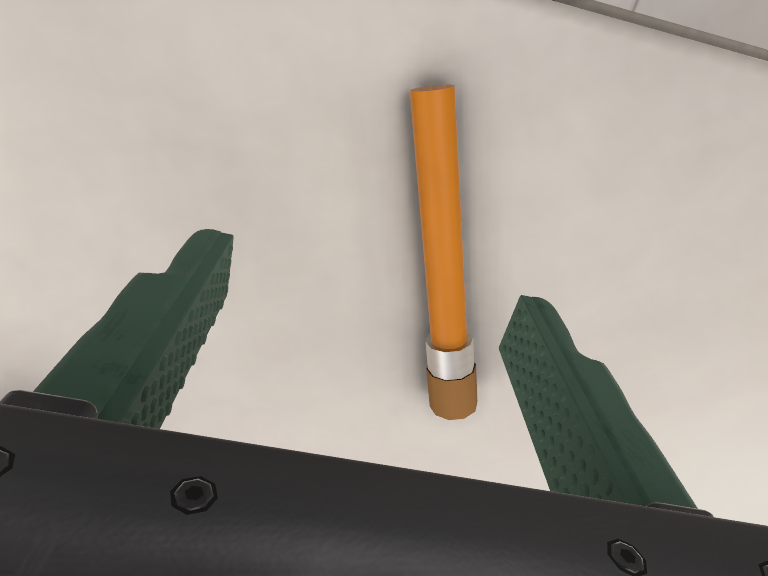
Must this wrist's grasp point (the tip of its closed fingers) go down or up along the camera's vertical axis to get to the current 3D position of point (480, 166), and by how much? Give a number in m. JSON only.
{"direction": "up", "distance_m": 0.061}

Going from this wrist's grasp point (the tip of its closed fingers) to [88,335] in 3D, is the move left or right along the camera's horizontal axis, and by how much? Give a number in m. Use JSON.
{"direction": "left", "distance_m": 0.050}

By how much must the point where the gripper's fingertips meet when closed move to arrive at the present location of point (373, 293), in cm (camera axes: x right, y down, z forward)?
(-0.3, 0.1, 13.5)

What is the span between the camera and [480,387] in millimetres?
319

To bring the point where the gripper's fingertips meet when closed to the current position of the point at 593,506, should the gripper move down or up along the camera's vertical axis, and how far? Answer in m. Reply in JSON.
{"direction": "down", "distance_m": 0.026}

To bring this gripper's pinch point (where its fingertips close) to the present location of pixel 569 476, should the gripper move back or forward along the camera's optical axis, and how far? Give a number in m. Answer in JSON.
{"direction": "back", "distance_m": 0.046}

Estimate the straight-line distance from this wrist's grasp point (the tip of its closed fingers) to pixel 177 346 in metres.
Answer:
0.062

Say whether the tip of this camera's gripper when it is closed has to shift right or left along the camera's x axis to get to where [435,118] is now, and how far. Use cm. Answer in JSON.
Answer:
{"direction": "right", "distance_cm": 2.5}

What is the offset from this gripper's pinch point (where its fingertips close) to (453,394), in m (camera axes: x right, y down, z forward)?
(0.041, 0.056, 0.134)

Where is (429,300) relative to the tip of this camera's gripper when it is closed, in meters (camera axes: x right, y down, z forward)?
(0.026, 0.005, 0.120)

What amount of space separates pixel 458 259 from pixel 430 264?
0.046ft

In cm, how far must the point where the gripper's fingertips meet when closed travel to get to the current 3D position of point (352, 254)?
12.6

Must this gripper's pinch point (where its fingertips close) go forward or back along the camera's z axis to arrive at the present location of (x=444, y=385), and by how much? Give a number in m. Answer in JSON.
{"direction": "forward", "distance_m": 0.133}

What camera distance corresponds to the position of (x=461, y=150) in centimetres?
25.2

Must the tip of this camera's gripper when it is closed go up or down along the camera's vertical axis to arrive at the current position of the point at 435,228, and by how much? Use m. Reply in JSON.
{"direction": "up", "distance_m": 0.030}

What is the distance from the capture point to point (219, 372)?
0.311m

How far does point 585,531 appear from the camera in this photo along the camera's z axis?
0.064 m

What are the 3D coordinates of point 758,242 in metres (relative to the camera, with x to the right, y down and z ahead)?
(0.198, -0.024, 0.276)

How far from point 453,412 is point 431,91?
17.0cm

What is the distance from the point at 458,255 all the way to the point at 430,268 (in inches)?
0.60
